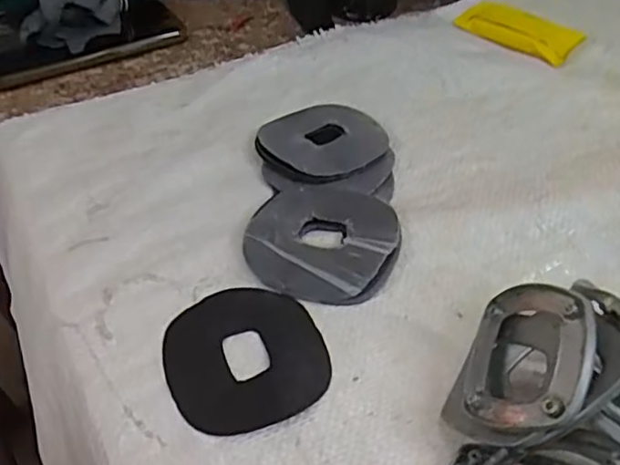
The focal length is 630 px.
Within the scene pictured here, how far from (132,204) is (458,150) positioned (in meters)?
0.219

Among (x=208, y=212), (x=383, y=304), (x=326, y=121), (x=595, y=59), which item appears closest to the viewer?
(x=383, y=304)

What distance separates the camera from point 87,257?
357mm

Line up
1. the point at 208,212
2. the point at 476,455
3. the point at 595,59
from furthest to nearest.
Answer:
1. the point at 595,59
2. the point at 208,212
3. the point at 476,455

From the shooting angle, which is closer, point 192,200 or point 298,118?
point 192,200

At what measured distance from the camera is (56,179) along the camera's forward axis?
1.338 feet

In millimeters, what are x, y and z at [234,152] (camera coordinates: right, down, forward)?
(-52, -55, 438)

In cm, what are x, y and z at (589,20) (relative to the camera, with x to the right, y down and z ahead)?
(23.7, -17.9, 53.3)

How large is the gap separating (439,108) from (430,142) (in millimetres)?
43

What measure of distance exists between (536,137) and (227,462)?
1.012ft

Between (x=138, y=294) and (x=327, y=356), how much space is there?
0.355ft

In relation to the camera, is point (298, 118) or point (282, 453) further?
point (298, 118)

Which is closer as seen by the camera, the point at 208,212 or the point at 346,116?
the point at 208,212

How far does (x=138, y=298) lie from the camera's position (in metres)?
0.336

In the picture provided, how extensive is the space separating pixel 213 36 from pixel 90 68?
113 millimetres

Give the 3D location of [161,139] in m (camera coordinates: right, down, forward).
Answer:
(-0.105, -0.066, 0.446)

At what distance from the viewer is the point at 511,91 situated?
1.575 feet

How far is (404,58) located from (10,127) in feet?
1.001

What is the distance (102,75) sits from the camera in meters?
0.513

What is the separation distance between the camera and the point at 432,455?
0.274m

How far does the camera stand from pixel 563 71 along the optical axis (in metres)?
0.501

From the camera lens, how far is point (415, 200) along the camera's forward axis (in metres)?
0.393

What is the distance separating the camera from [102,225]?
0.378 m
